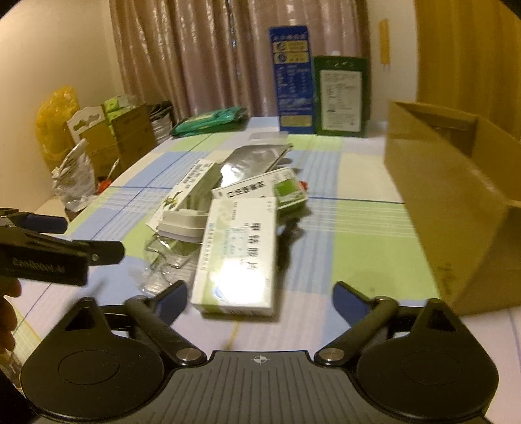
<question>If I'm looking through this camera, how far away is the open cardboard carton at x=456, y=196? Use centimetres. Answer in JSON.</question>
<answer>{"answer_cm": 16.5}</answer>
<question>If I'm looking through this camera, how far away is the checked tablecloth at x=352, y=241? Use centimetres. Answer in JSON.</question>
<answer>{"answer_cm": 27.5}</answer>
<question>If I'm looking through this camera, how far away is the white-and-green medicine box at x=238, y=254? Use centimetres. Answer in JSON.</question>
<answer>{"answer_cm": 22.3}</answer>
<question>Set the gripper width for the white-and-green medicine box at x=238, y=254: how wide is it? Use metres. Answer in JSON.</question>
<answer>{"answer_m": 0.072}</answer>
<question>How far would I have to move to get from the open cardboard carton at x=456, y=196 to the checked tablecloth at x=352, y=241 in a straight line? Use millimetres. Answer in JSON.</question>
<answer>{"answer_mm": 137}</answer>
